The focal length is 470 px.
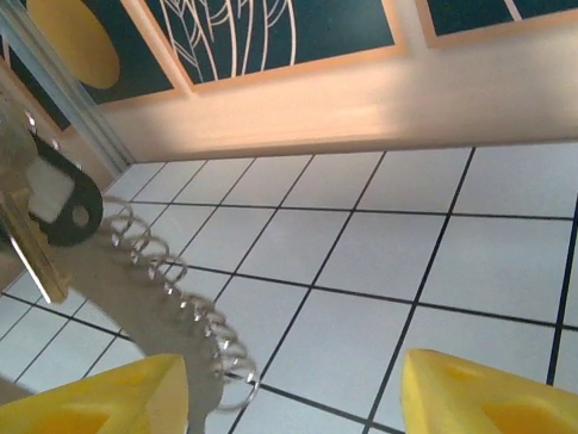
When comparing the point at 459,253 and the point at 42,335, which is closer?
the point at 459,253

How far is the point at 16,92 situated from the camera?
74.7 centimetres

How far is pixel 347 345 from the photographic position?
0.373 m

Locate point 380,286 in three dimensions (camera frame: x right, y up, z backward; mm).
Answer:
(78, -59, -402)

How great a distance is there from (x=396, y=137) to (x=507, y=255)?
228 mm

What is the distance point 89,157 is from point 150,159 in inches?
4.31

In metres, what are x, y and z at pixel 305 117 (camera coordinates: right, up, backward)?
(0.022, 0.129, -0.606)

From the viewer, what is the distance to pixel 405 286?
391 mm

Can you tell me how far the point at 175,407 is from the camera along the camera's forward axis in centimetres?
8.7

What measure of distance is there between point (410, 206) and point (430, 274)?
9.1 cm

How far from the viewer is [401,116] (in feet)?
1.757

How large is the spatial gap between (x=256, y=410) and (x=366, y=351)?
95mm

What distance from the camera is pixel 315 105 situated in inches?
22.98

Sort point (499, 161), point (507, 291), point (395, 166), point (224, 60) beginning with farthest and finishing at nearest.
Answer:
point (224, 60) > point (395, 166) > point (499, 161) > point (507, 291)

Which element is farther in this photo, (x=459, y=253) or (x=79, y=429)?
(x=459, y=253)

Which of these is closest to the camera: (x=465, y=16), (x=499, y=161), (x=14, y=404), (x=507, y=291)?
(x=14, y=404)

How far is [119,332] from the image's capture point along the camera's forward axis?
0.506 m

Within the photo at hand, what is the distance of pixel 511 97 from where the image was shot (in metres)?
0.457

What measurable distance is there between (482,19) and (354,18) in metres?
0.124

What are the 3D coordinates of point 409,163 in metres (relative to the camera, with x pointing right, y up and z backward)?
(0.130, 0.057, -0.510)

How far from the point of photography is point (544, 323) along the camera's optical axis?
319mm

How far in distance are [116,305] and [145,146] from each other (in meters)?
0.739
